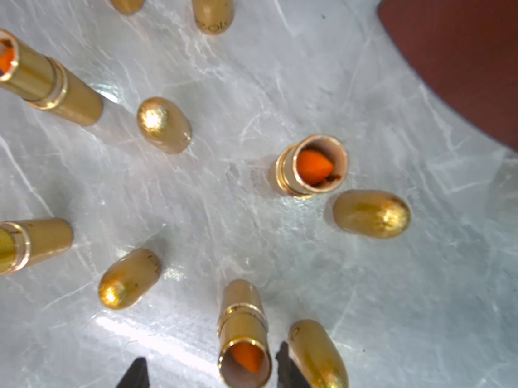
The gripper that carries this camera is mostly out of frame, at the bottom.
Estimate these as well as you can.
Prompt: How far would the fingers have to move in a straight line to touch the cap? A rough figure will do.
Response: 0.05 metres

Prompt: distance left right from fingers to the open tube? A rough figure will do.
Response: Right by 0.01 metres

